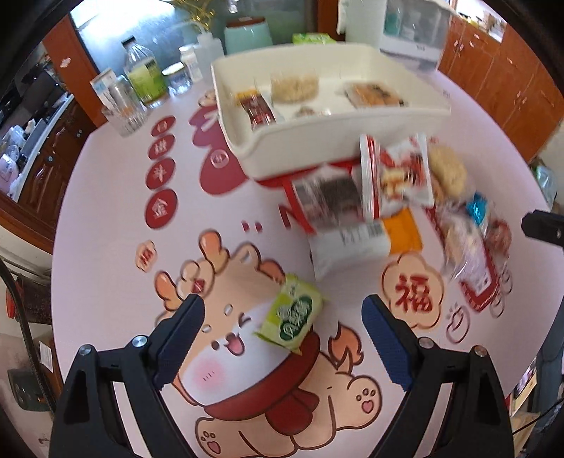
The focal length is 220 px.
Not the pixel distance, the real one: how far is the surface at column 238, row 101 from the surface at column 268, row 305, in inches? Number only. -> 12.6
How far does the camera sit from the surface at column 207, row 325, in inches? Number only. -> 7.9
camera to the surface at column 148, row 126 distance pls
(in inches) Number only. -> 13.4
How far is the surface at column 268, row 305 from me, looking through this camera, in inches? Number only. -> 8.1
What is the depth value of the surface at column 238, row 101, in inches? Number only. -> 12.2
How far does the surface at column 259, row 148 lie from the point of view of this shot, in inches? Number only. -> 7.9
